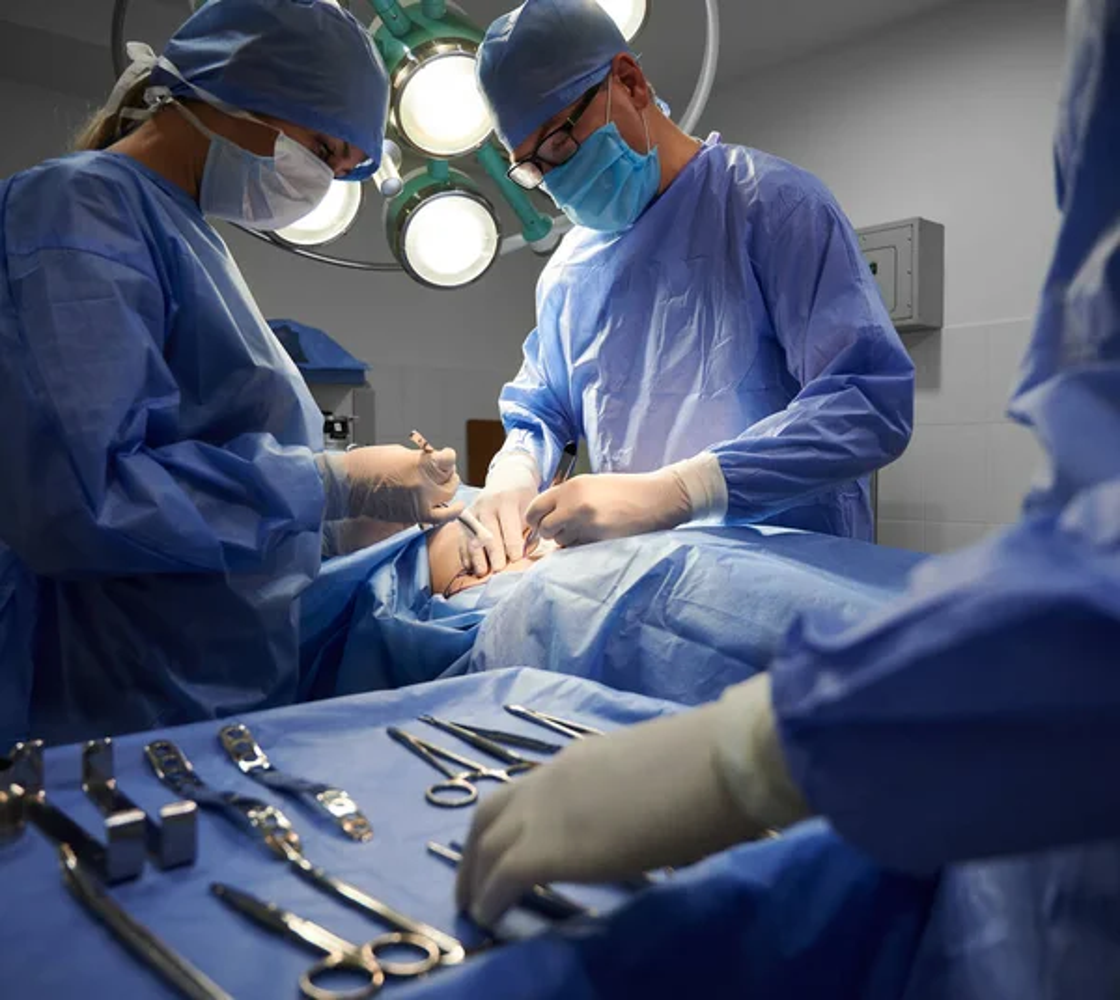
Between the eyeglasses at (x=551, y=148) and the white latex glove at (x=631, y=803), the distance is 0.98 m.
A string stretched from the forceps at (x=454, y=778) to the wall-mounted box at (x=910, y=271) would measure 1.78 m.
The z-distance from the camera to the eyeglasses is 1.50 m.
Comparing the wall-mounted box with the white latex glove at (x=631, y=803), the object at greater depth is the wall-mounted box.
